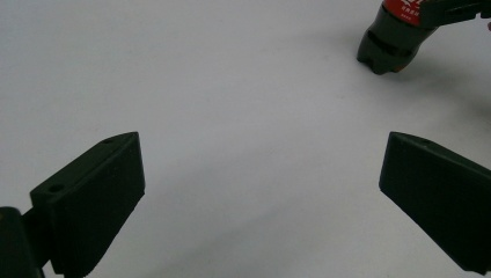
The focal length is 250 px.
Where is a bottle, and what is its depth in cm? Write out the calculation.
Pixel: (394, 37)
Edge pixels: (376, 19), (416, 50)
Size in the image = sqrt((416 - 376)^2 + (50 - 19)^2) = 51 px
Physical size ≈ 5.6 cm
Depth = focal length * physical size / size in the image = 250 * 5.6 / 51 = 27.5 cm
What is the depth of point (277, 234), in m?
0.179
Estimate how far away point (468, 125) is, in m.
0.275
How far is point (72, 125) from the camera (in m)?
0.204
